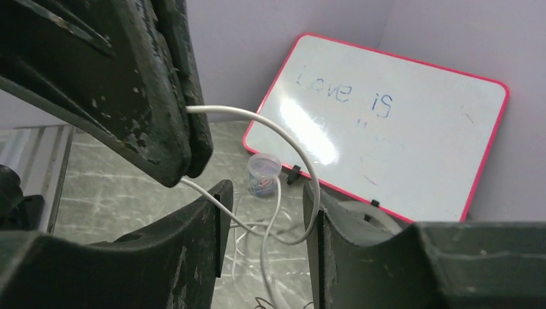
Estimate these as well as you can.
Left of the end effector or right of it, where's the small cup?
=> left
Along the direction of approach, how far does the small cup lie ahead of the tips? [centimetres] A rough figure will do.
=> 22
